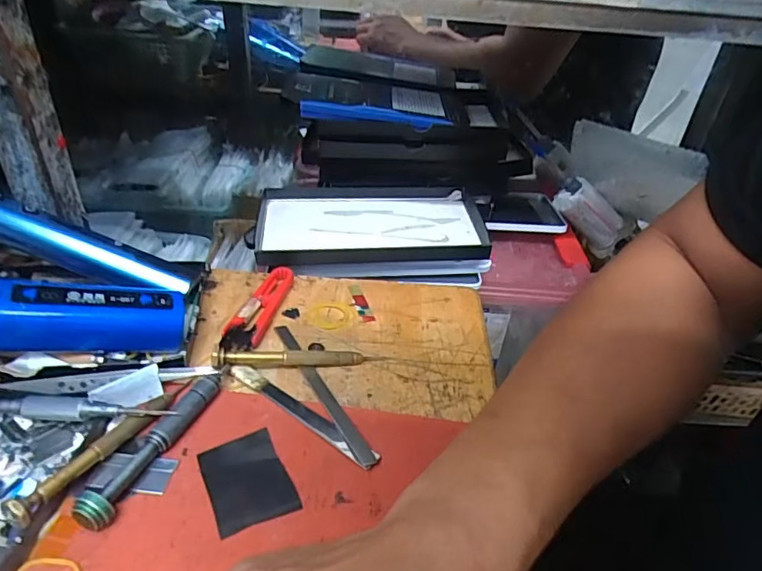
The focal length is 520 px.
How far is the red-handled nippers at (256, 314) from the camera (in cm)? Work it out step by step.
Edges: (290, 268), (230, 351)
Actual size parallel to the image plane ≈ 7.2 cm
Size in pixels = sqrt((290 - 230)^2 + (351 - 268)^2) = 102 px
Depth = focal length * actual size / size in pixels = 520 * 7.2 / 102 = 36.7 cm
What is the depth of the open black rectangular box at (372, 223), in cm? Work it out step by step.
Edges: (255, 230), (483, 221)
Actual size parallel to the image plane ≈ 20.4 cm
Size in pixels = sqrt((483 - 255)^2 + (230 - 221)^2) = 228 px
Depth = focal length * actual size / size in pixels = 520 * 20.4 / 228 = 46.5 cm
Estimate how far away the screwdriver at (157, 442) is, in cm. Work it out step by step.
Edges: (222, 378), (78, 523)
Actual size parallel to the image plane ≈ 10.4 cm
Size in pixels = sqrt((222 - 78)^2 + (523 - 378)^2) = 204 px
Depth = focal length * actual size / size in pixels = 520 * 10.4 / 204 = 26.5 cm
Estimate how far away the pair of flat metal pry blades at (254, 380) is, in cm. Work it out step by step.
Edges: (275, 330), (379, 457)
Actual size parallel to the image plane ≈ 9.6 cm
Size in pixels = sqrt((379 - 275)^2 + (457 - 330)^2) = 164 px
Depth = focal length * actual size / size in pixels = 520 * 9.6 / 164 = 30.4 cm
